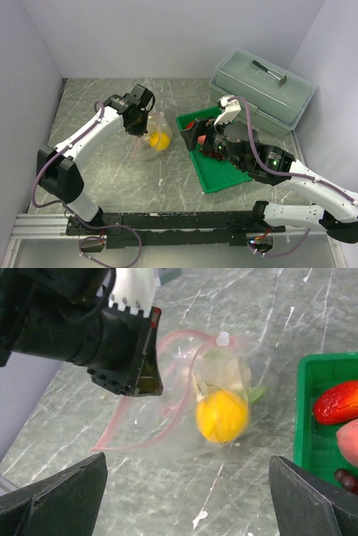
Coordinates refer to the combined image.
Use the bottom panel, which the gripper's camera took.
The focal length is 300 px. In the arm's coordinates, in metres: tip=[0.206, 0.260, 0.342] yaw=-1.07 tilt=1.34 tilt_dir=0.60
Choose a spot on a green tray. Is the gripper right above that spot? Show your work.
Green tray: pixel (317, 370)
Where the gripper would land: (285, 531)
Gap right in the picture ≈ 0.080 m
Gap up in the picture ≈ 0.227 m
Picture right, in the arm's axes = (cos(yaw), sin(yaw)) = (cos(-1.07), sin(-1.07)) = (0.480, -0.877)
Picture up, in the arm's axes = (-sin(yaw), cos(yaw)) = (0.877, 0.480)
Move = gap right * picture right + gap up * picture up = 0.080 * (0.480, -0.877) + 0.227 * (0.877, 0.480) = (0.237, 0.039) m
Target = tip + move = (0.206, 0.260) + (0.237, 0.039) = (0.443, 0.299) m
Distance to move = sqrt(0.237^2 + 0.039^2) = 0.240 m
Lined up (within 0.02 m)? 0.240 >= 0.02, so no
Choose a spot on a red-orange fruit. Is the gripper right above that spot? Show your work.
Red-orange fruit: pixel (352, 398)
Where the gripper would land: (285, 531)
Gap right in the picture ≈ 0.117 m
Gap up in the picture ≈ 0.163 m
Picture right, in the arm's axes = (cos(yaw), sin(yaw)) = (cos(-1.07), sin(-1.07)) = (0.480, -0.877)
Picture up, in the arm's axes = (-sin(yaw), cos(yaw)) = (0.877, 0.480)
Move = gap right * picture right + gap up * picture up = 0.117 * (0.480, -0.877) + 0.163 * (0.877, 0.480) = (0.199, -0.024) m
Target = tip + move = (0.206, 0.260) + (0.199, -0.024) = (0.405, 0.236) m
Distance to move = sqrt(0.199^2 + (-0.024)^2) = 0.200 m
Lined up (within 0.02 m)? 0.200 >= 0.02, so no
